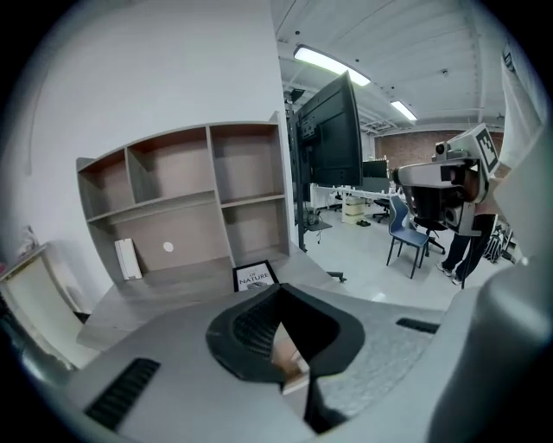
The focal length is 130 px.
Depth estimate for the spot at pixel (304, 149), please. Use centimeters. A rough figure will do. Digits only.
102
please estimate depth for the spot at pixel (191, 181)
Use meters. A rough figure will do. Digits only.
0.48
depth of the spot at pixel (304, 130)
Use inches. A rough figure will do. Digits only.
34
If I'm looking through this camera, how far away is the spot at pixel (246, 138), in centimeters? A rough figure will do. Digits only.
51
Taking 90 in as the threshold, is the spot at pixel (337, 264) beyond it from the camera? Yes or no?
no
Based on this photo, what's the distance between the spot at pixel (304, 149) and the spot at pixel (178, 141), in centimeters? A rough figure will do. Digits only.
92
